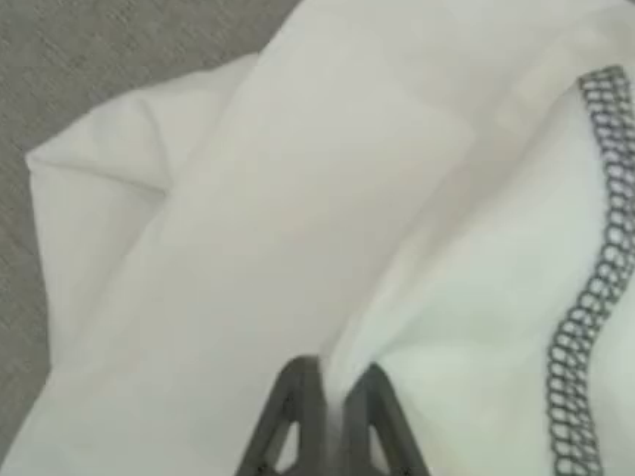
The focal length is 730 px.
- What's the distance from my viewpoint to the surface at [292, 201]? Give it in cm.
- 16.9 cm
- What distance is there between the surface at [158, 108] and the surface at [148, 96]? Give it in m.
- 0.005 m
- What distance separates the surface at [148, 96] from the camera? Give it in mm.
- 186 mm
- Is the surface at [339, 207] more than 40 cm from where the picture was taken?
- No
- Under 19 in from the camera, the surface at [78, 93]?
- Yes
